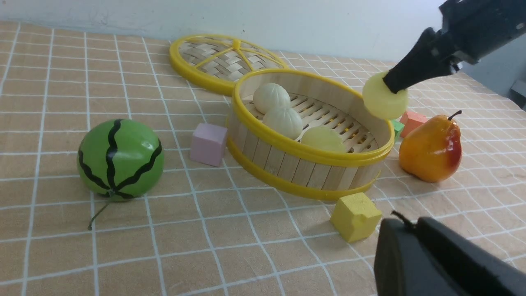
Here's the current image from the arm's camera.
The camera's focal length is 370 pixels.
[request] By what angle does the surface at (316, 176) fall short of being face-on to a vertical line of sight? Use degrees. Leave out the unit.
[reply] 89
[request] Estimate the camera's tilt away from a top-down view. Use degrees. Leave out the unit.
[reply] 57
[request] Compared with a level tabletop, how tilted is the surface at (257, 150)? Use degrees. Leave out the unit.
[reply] 89
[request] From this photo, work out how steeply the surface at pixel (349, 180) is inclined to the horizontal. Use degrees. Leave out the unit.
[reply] 90
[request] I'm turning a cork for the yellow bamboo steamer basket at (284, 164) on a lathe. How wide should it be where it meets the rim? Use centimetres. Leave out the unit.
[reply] 20.8
